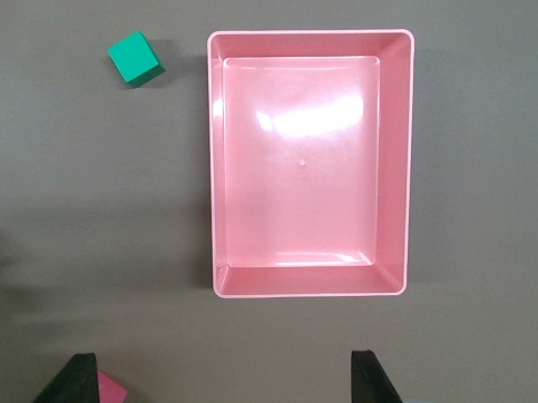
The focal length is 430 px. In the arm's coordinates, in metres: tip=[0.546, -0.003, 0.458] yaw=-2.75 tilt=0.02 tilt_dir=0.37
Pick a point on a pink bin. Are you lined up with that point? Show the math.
Pink bin: at (217, 155)
Spot straight below the gripper: (249, 205)
Offset right in the image ≈ -0.039 m
Offset up in the image ≈ 0.073 m
Image right, in the arm's axes = (cos(yaw), sin(yaw)) = (cos(-2.75), sin(-2.75)) = (-0.924, -0.382)
Image up, in the arm's axes = (-sin(yaw), cos(yaw)) = (0.382, -0.924)
Move = offset right * image right + offset up * image up = -0.039 * (-0.924, -0.382) + 0.073 * (0.382, -0.924) = (0.064, -0.053) m
Goal = tip + move = (0.546, -0.003) + (0.064, -0.053) = (0.610, -0.056) m
Distance to move = sqrt(0.064^2 + (-0.053)^2) = 0.083 m
Lined up (within 0.02 m)? 0.083 >= 0.02, so no
